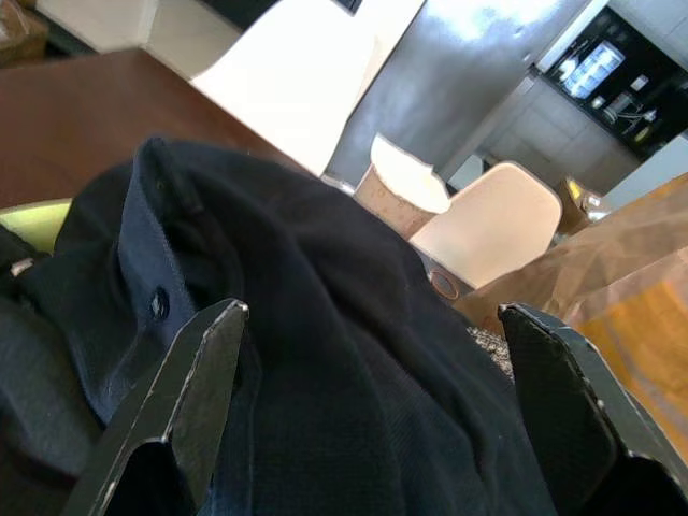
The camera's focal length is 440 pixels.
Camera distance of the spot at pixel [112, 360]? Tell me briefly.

136 mm, roughly.

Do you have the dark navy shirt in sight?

yes

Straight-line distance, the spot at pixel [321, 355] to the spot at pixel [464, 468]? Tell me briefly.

About 54 mm, straight-line.

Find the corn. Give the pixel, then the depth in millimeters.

No corn in view, so I can't say.

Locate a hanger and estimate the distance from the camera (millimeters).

No hanger in view, so I can't say.

